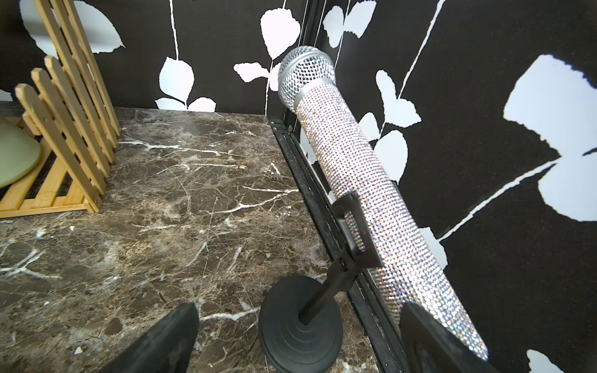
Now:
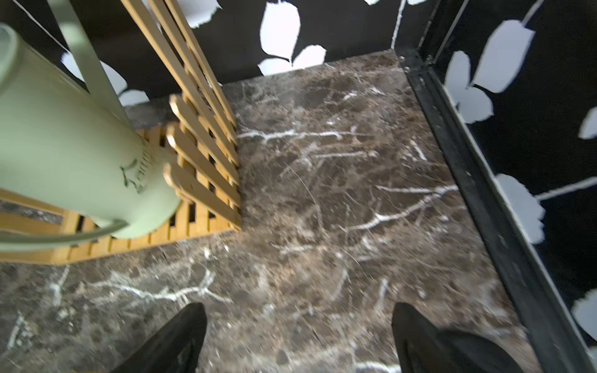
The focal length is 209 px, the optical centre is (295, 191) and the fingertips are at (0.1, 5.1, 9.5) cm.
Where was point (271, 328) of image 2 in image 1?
[108, 299]
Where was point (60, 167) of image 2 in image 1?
out of view
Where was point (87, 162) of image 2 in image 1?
out of view
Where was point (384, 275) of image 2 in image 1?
[240, 244]
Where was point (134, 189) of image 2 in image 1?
out of view
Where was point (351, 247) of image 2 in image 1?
[214, 225]
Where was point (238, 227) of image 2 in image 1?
[95, 207]
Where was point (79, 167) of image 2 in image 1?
out of view
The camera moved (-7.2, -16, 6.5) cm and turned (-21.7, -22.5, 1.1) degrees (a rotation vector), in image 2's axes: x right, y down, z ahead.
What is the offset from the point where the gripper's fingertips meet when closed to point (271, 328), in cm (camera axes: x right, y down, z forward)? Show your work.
In image 1: (108, 299)
Lens distortion: small
With the camera's turn undone = (108, 299) rotated by (21.7, 22.5, -1.1) degrees = (233, 201)
Disparity in y = 201 - 328 = -127 px
Pixels from centre = 201 - 191 = 10 px
Depth = (focal length · move down - pixels from centre · move ahead) / disparity = (209 · (-16) - 10 · 6.5) / (-127) = (-3344 - 65) / (-127) = -3409 / (-127) = 26.8 cm
Right of the camera ≈ -3.1 cm
Down from the camera ≈ 16.4 cm
From the fingertips = (right, down, depth) - fingertips = (-3.1, 16.4, 26.8) - (0.1, 5.1, 9.5) = (-3.2, 11.3, 17.3) cm
Is that point where the fingertips would close? no
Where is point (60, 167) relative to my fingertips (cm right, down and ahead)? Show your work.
In image 1: out of view, so can't triangulate
Estimated depth ≈ 19.6 cm
Right of the camera ≈ -22.1 cm
Down from the camera ≈ -2.1 cm
From the fingertips = (right, down, depth) - fingertips = (-22.1, -2.1, 19.6) - (0.1, 5.1, 9.5) = (-22.2, -7.2, 10.1) cm
Is that point where the fingertips would close? no
